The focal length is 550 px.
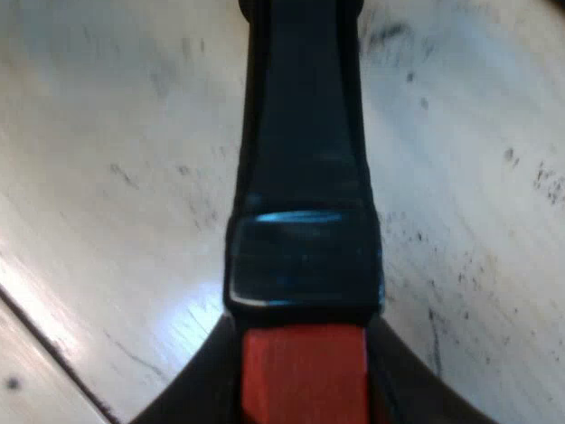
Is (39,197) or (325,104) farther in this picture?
(39,197)

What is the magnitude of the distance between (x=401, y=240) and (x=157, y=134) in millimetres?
108

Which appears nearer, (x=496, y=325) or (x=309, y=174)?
(x=309, y=174)

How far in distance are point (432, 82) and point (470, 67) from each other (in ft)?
0.062

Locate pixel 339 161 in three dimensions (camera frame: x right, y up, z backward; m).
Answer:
(0.010, 0.009, -0.096)

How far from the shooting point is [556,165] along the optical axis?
0.233m

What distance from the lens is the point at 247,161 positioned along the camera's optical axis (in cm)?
9.7

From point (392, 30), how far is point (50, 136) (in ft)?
0.495

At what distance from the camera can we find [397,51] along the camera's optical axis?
243 millimetres

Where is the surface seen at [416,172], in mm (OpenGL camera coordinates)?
(56, 17, -229)

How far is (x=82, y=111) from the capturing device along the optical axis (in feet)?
0.745

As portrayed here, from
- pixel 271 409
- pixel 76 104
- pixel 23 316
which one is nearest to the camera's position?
pixel 271 409

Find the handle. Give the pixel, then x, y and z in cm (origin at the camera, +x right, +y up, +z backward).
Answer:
[302, 157], at (0.3, 0.9, -9.6)

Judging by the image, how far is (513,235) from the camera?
22.4cm

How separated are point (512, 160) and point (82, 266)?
17.8cm

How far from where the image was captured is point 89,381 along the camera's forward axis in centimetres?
20.2

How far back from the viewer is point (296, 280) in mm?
88

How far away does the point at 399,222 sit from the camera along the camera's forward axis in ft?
0.732
